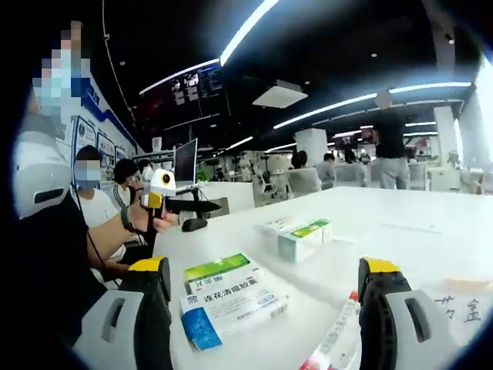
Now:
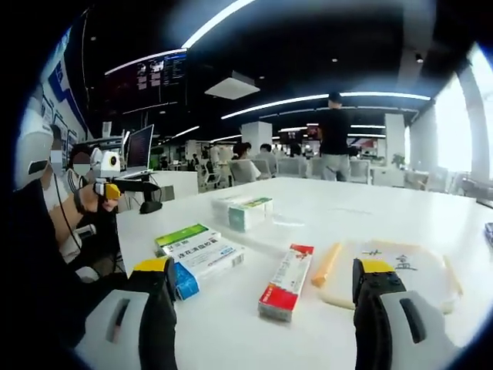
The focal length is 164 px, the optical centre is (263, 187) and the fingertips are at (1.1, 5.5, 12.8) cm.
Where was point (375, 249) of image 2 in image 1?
[447, 293]
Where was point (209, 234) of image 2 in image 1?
[249, 270]
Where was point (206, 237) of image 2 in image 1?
[245, 275]
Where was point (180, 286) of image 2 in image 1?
[197, 340]
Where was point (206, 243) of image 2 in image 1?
[242, 284]
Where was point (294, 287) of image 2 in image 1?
[343, 363]
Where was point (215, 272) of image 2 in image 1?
[246, 327]
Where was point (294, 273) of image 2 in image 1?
[348, 340]
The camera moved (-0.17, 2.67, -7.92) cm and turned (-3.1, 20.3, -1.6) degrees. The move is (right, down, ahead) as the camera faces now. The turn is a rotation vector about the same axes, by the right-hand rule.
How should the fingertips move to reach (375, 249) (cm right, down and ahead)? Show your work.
In image 1: (447, 293)
Lens distortion: too large to triangulate
Estimated depth ≈ 23.2 cm
Right of the camera ≈ 20.5 cm
Down from the camera ≈ 11.2 cm
From the fingertips = (right, down, depth) − fingertips = (20.5, 11.2, 23.2) − (1.1, 5.5, 12.8) = (19.4, 5.7, 10.4) cm
Between the fingers? no
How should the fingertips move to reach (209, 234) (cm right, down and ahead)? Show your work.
In image 1: (249, 270)
Lens distortion: too large to triangulate
Estimated depth ≈ 30.2 cm
Right of the camera ≈ -10.7 cm
Down from the camera ≈ 9.3 cm
From the fingertips = (right, down, depth) − fingertips = (-10.7, 9.3, 30.2) − (1.1, 5.5, 12.8) = (-11.8, 3.8, 17.4) cm
Between the fingers? no
